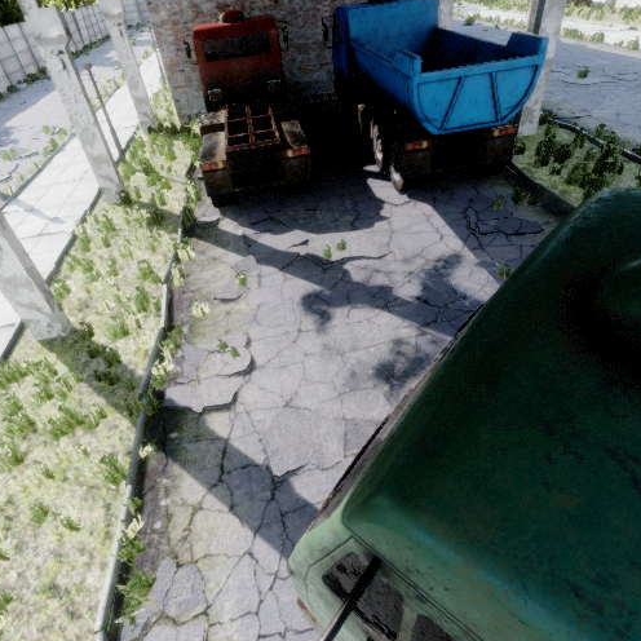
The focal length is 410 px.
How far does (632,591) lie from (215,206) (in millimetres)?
11110

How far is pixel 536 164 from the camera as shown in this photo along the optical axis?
11.2 meters

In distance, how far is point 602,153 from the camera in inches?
442

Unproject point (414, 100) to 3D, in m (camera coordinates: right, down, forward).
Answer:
(1.97, -4.70, 8.66)

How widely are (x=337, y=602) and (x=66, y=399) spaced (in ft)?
20.0

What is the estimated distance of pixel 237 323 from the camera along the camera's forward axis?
7617 mm

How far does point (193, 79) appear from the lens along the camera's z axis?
55.5ft

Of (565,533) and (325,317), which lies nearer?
(565,533)

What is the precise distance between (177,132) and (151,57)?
2517cm

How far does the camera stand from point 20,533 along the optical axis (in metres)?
5.07

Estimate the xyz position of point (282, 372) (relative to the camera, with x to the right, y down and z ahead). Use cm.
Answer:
(-63, 82, 665)

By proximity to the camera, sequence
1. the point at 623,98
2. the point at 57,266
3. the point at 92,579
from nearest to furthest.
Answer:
the point at 92,579
the point at 57,266
the point at 623,98

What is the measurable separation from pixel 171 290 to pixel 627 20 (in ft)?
103

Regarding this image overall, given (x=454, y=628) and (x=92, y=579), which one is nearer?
(x=454, y=628)

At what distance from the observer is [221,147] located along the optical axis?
1069 cm

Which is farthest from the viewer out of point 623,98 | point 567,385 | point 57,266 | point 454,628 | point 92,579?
point 623,98

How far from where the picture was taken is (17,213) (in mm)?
12232

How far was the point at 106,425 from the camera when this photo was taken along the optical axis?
615 centimetres

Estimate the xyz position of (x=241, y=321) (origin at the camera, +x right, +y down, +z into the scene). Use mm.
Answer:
(-1499, -4, 7665)

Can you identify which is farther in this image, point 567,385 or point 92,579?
point 92,579

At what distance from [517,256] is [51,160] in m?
17.3

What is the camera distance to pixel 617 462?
1366 mm

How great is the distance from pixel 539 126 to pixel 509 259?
26.6 feet
